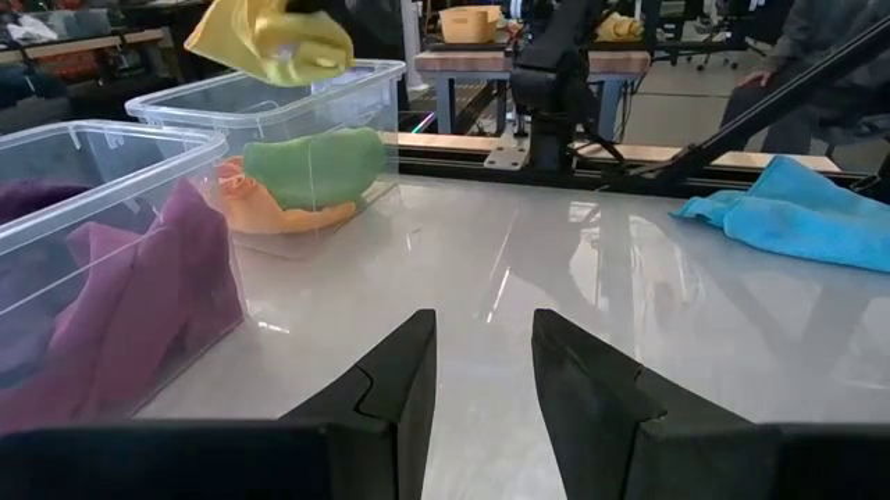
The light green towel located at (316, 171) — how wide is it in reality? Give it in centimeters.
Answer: ~7.7 cm
